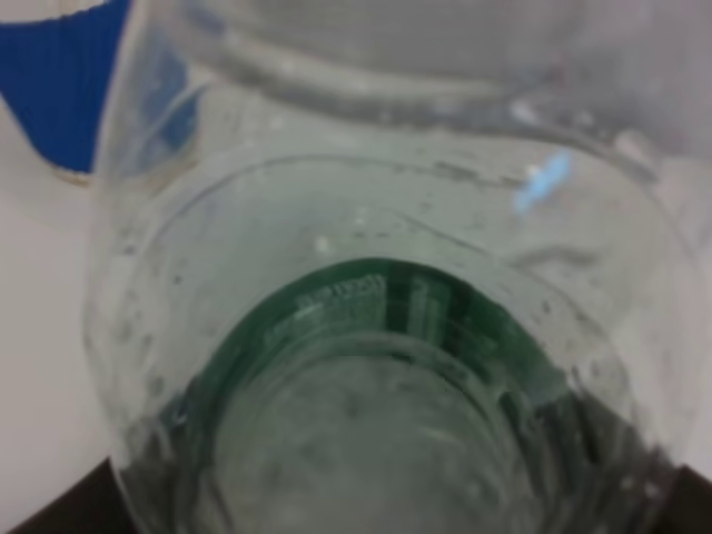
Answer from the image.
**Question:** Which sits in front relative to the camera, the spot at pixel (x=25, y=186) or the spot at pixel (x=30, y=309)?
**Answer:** spot at pixel (x=30, y=309)

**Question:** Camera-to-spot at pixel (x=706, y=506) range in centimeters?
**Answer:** 7.9

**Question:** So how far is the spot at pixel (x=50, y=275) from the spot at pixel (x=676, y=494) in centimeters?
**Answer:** 19.1

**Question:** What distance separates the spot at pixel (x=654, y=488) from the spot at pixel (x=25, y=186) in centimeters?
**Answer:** 23.1

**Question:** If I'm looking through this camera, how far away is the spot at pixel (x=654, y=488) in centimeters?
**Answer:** 8.3

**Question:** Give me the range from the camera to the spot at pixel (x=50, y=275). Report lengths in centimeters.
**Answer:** 21.5

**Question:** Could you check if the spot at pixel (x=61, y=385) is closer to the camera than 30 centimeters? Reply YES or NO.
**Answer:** YES

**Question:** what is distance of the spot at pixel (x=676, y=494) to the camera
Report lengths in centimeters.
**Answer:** 8.2

